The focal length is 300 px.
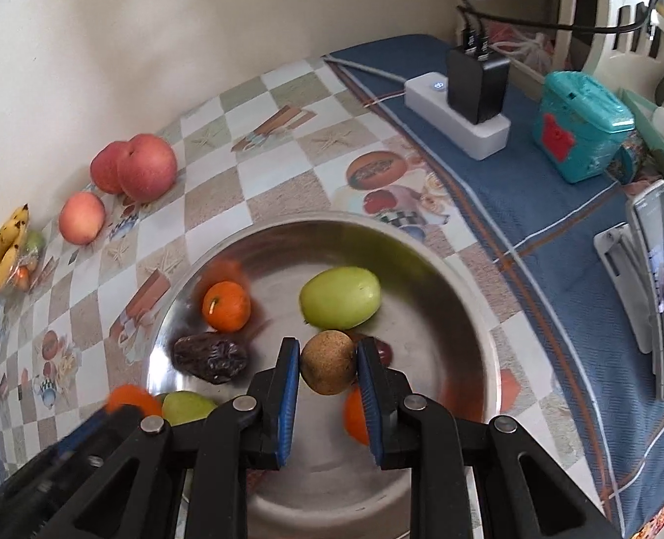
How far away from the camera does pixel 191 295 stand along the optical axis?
0.20 metres

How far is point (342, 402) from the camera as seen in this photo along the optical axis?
175 millimetres

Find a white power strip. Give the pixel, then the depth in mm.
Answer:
[456, 121], 225 mm

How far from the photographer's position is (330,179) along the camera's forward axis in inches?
9.35

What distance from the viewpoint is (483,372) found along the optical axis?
0.14 metres

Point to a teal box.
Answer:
[582,126]

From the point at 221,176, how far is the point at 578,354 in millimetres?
337

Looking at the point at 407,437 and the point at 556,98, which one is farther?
the point at 556,98

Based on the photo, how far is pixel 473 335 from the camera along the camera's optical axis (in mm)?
149

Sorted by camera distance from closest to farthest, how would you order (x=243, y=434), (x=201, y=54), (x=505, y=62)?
(x=243, y=434) < (x=505, y=62) < (x=201, y=54)

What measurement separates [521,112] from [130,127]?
1.724ft

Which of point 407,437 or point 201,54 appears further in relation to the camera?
point 201,54

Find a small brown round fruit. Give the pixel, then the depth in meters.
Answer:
(329,362), 0.110 meters

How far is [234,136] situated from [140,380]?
0.28 meters

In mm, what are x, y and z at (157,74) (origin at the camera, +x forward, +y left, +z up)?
(302, 240, 271)

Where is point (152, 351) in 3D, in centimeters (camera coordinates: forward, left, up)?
(18.1, 12.7, -5.9)

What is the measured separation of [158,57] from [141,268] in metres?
0.29

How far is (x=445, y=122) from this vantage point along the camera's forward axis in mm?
242

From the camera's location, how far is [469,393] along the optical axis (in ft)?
0.47

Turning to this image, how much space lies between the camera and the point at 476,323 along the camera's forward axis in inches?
5.84
